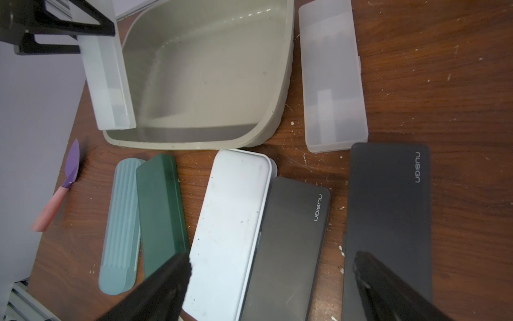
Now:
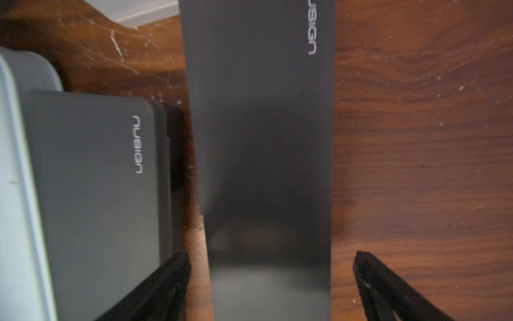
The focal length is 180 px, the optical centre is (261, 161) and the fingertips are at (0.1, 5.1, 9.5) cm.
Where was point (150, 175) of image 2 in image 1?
[320, 222]
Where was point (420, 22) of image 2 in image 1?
[489, 169]
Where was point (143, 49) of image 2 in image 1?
[317, 162]
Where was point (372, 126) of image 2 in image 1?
[460, 225]
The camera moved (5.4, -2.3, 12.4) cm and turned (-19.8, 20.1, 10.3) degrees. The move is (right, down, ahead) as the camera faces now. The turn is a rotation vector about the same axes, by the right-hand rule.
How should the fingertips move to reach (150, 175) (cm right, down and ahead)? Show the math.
In image 1: (320, 222)
Lens distortion: small
With the camera's turn undone = (320, 222) rotated by (19.8, -20.1, -10.3) degrees = (257, 151)
Shift in x = 257 - 150 = 107 px
Pixels from centre = 257 - 261 = -4 px
Depth = (focal length * move right - pixels from centre * move ahead) / shift = (180 * 5.4 - (-4) * 12.4) / 107 = (972 - (-49.6)) / 107 = 1021.6 / 107 = 9.5 cm
Right of the camera = (x - centre x) * depth / focal length = (150 - 261) * 9.5 / 180 = -5.9 cm
Down from the camera = (y - centre y) * depth / focal length = (175 - 161) * 9.5 / 180 = 0.7 cm
From the fingertips = (right, down, depth) - fingertips = (-5.9, 0.7, 9.5) - (0.1, 5.1, 9.5) = (-6.0, -4.4, 0.0) cm
Between the fingers? no
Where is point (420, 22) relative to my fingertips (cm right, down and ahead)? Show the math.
In image 1: (489, 169)
Lens distortion: small, but non-square pixels can throw off triangulation
Depth ~ 10.1 cm
Right of the camera ~ 8.9 cm
Down from the camera ~ -7.3 cm
From the fingertips = (right, down, depth) - fingertips = (8.9, -7.3, 10.1) - (0.1, 5.1, 9.5) = (8.8, -12.4, 0.6) cm
Between the fingers? no
